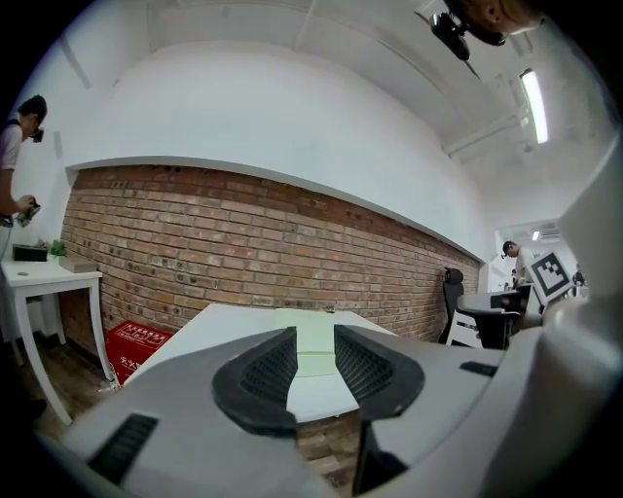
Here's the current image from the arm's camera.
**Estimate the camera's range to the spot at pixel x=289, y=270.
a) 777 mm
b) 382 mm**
a

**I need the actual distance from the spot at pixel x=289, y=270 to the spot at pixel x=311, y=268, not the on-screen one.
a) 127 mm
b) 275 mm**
a

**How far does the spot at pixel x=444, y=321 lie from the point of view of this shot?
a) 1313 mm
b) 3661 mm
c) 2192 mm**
a

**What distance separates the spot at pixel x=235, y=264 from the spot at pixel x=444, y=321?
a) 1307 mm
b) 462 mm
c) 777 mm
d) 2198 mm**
d

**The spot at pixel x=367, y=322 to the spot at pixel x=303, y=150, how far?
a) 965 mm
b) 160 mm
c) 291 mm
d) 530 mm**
a

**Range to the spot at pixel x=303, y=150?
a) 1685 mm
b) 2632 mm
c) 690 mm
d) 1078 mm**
c

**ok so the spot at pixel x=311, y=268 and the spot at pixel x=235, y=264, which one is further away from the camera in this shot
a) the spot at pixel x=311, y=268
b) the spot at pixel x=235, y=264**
a

